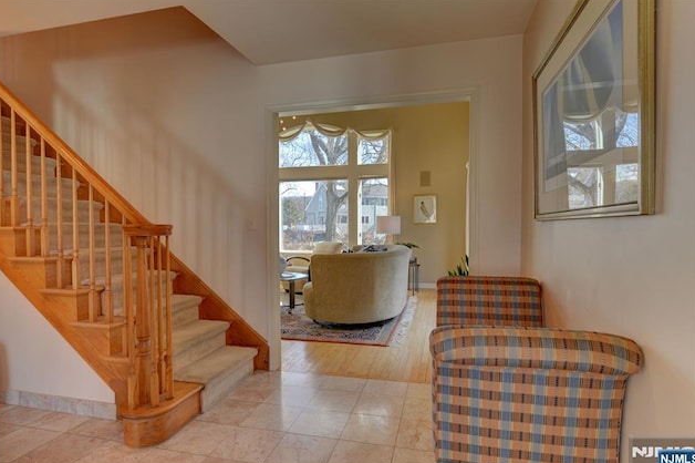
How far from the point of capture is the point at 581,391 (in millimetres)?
1074

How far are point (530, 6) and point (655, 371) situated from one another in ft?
6.72

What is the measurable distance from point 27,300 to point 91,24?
264 centimetres

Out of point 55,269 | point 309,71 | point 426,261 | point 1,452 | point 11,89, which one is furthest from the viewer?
point 426,261

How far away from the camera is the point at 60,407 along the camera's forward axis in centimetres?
228

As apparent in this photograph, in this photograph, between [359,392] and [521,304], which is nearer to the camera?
[521,304]

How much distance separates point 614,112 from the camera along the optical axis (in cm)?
108

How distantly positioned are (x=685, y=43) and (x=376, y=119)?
6.06 m

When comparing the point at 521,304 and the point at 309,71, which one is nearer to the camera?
the point at 521,304

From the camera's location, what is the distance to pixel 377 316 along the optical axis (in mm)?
4124

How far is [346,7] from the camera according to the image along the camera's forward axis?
7.01 feet

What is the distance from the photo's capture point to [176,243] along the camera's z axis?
3211 mm

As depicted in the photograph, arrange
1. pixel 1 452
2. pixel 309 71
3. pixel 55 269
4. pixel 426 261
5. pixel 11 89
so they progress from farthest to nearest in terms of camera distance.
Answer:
1. pixel 426 261
2. pixel 11 89
3. pixel 309 71
4. pixel 55 269
5. pixel 1 452

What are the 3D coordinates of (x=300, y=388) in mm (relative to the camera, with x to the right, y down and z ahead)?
(-342, 1137, 2631)

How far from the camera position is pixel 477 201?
258 centimetres

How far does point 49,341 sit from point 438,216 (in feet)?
18.1

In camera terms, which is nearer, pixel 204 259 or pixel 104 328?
pixel 104 328

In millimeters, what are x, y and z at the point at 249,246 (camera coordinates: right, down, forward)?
(-804, 123, 2973)

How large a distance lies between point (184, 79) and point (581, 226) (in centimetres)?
316

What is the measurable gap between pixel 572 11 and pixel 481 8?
867 mm

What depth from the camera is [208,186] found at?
10.1 ft

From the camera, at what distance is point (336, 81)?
2.79m

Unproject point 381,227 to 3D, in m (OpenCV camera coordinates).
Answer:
(0.56, -0.06, 6.03)
